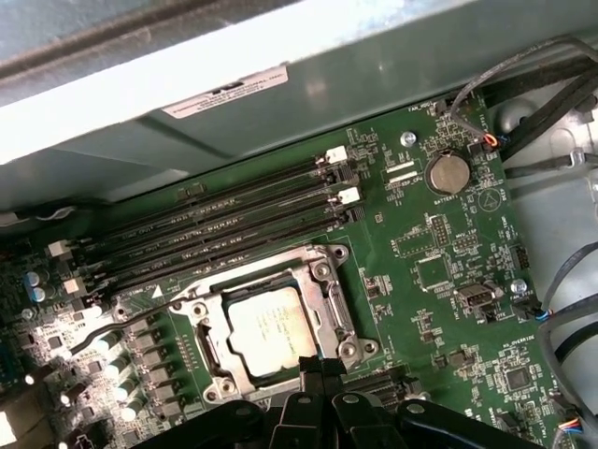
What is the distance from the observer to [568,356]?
215mm

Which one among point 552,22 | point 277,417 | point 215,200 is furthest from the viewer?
point 215,200

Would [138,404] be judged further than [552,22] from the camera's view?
Yes

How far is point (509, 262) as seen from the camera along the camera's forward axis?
0.657ft

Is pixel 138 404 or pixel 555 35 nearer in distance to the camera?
pixel 555 35

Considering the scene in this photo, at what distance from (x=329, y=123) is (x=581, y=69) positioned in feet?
0.475

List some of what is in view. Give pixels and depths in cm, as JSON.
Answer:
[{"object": "cpu cover", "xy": [318, 275], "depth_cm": 19.5}, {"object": "green motherboard", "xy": [439, 282], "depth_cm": 20.2}, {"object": "small flat square cpu", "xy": [272, 325], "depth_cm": 19.7}]

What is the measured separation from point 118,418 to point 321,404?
0.165 metres

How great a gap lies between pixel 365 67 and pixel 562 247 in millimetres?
179

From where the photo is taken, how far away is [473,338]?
205 mm

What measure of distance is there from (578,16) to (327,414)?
160 millimetres

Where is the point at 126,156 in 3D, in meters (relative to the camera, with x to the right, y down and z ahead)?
(-0.053, -0.022, 0.112)

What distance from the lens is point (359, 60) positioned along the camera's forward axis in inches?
3.91

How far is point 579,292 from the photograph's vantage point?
214 millimetres

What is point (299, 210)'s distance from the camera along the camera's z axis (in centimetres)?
19.5

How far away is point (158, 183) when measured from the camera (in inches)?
7.72

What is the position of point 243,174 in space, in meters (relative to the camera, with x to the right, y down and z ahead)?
(-0.029, -0.029, 0.196)

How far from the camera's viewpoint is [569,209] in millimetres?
210
